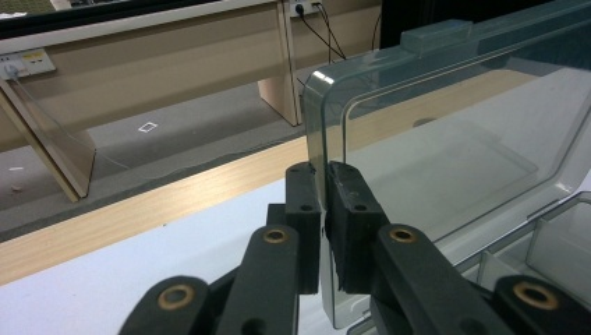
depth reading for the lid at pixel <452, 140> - 0.17 m
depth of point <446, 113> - 0.16 m
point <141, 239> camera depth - 0.27 m
